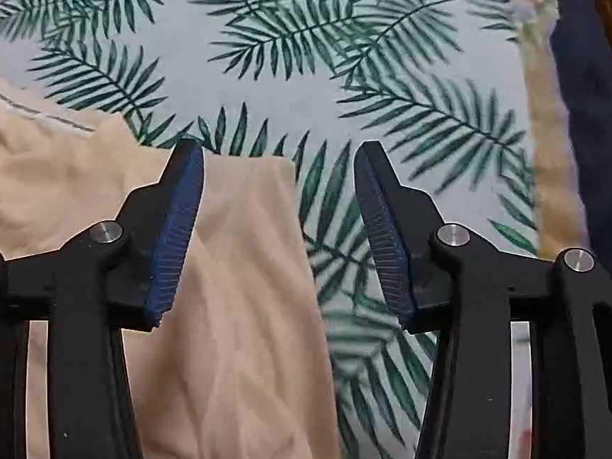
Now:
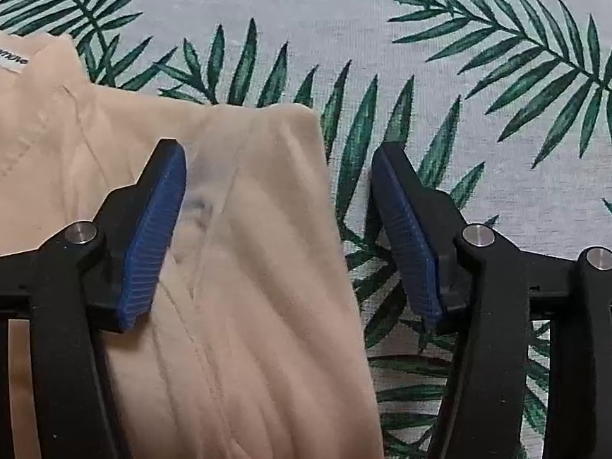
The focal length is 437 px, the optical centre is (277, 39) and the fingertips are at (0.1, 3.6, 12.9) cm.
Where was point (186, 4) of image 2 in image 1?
[198, 91]
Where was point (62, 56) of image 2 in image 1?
[117, 126]
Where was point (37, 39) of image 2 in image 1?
[93, 114]
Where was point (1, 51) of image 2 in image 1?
[67, 121]
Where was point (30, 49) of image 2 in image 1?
[89, 120]
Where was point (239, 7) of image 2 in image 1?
[235, 93]
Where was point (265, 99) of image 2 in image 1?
[253, 155]
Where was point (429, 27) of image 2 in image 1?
[365, 106]
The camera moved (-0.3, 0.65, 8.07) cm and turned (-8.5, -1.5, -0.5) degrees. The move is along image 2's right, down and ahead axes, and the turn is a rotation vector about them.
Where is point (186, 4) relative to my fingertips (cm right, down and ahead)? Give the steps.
In image 1: (198, 91)
Lens distortion: small
Without the rotation = (198, 91) rotated by (8.5, 1.5, 0.5) degrees = (210, 25)
Disparity in x = 210 - 186 = 24 px
Pixels from centre = 210 - 277 = -67 px
Depth = (focal length × move right - pixels from centre × move ahead) / disparity = (437 × (-0.3) - (-67) × 8.07) / 24 = (-131.1 - (-540.69)) / 24 = 409.59 / 24 = 17.1 cm
Right of the camera = (x - centre x) × depth / focal length = (186 - 277) × 17.1 / 437 = -3.6 cm
Down from the camera = (y - centre y) × depth / focal length = (4 - 39) × 17.1 / 437 = -1.4 cm
From the fingertips = (right, down, depth) - fingertips = (-3.6, -1.4, 17.1) - (0.1, 3.6, 12.9) = (-3.7, -5.0, 4.2) cm
Between the fingers? no
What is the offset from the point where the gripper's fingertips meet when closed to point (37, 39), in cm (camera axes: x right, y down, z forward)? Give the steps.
In image 1: (93, 114)
Lens distortion: too large to triangulate
Depth ≈ 15.3 cm
Right of the camera ≈ -9.4 cm
Down from the camera ≈ 0.0 cm
From the fingertips = (right, down, depth) - fingertips = (-9.4, 0.0, 15.3) - (0.1, 3.6, 12.9) = (-9.5, -3.6, 2.4) cm
Between the fingers? no
